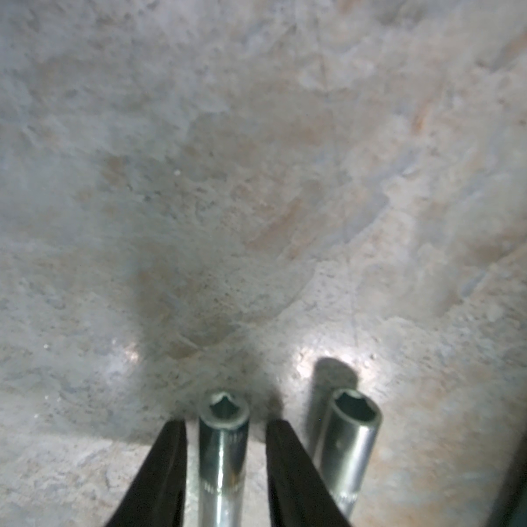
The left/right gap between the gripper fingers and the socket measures 0.1 cm to the left.
